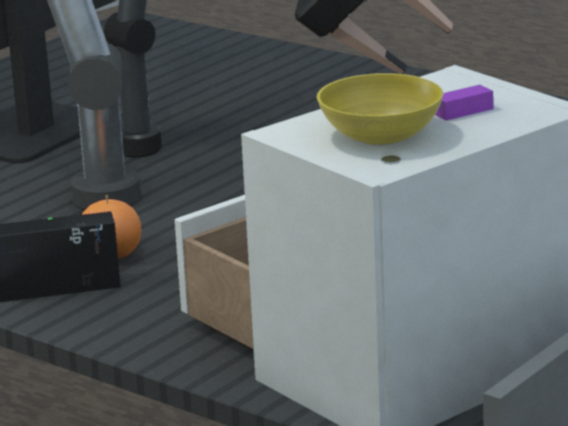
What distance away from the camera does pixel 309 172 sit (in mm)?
2130

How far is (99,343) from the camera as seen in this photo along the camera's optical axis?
2.434 meters

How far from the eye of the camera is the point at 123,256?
2643mm

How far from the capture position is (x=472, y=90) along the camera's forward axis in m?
2.239

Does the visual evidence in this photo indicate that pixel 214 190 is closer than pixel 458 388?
No

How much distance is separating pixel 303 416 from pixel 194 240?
0.949ft

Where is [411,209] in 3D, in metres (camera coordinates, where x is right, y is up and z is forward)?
(0.132, 0.003, 2.091)

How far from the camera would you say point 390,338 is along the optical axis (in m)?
2.126

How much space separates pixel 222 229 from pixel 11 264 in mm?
287

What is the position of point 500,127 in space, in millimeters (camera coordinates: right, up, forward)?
(235, 93, 2194)

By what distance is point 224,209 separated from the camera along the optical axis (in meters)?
2.445

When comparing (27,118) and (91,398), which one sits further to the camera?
(91,398)

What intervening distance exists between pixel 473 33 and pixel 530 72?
41.2cm

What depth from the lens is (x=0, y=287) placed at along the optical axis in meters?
2.545

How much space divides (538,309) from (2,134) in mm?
1116

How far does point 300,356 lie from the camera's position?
2.241 metres

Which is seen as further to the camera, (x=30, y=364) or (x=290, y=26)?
(x=290, y=26)
